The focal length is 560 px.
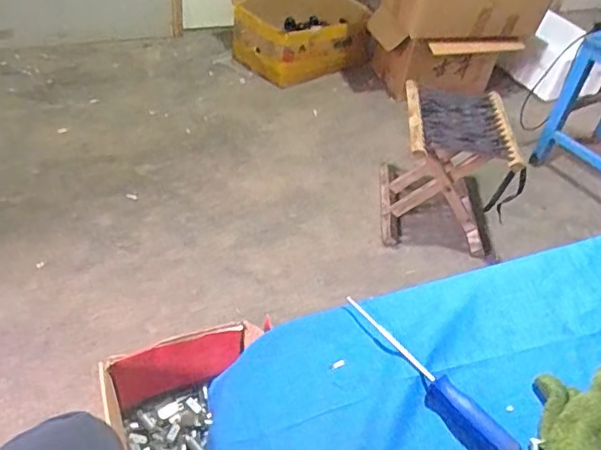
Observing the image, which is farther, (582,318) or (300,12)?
(300,12)

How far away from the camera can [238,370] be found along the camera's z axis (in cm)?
43.8

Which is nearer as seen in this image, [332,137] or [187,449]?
[187,449]

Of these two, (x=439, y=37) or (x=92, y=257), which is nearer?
(x=92, y=257)

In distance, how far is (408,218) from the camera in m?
1.542

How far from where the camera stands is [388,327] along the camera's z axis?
1.565 ft

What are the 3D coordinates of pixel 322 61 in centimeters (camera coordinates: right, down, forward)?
(7.7, -58.5, 201.6)

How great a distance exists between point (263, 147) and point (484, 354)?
1342 mm

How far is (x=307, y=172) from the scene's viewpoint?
1680 millimetres

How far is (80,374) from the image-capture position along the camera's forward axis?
1.117m

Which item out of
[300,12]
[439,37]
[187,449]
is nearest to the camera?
[187,449]

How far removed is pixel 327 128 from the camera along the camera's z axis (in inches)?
72.75

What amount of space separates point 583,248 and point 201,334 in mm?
643

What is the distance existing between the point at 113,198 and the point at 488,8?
1.299 m

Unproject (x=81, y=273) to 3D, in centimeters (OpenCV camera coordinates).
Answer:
(-49.9, 11.0, 128.4)

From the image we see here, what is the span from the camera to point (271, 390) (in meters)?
0.425

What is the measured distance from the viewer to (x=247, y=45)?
2.008m

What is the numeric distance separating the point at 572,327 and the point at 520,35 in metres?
1.718

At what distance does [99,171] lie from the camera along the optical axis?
1603 millimetres

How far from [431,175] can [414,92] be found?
0.782 ft

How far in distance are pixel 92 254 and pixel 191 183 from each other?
0.355 meters

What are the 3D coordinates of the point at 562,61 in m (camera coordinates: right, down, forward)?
(0.915, -0.570, 1.972)

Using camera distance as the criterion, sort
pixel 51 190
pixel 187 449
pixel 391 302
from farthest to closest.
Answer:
pixel 51 190 > pixel 187 449 > pixel 391 302
